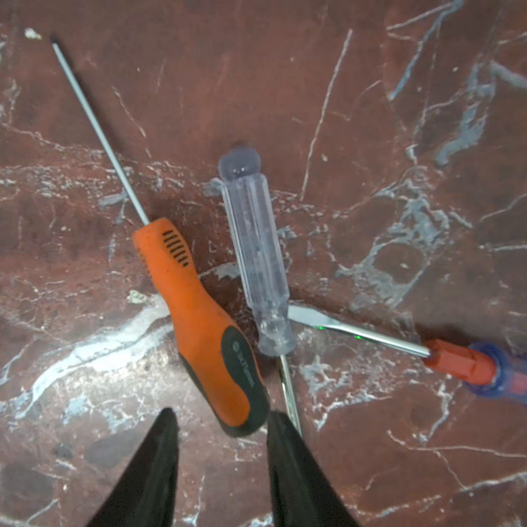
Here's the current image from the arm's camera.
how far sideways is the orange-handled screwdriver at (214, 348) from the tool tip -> Something like 0.1 inches to the left.
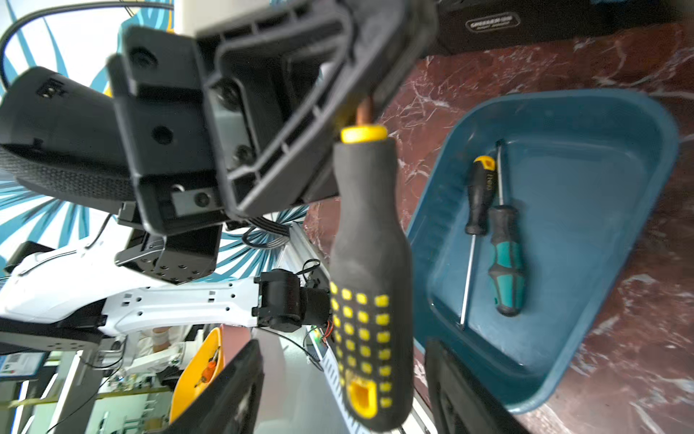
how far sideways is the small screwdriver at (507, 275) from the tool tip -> Something like 6.0 inches to the right.
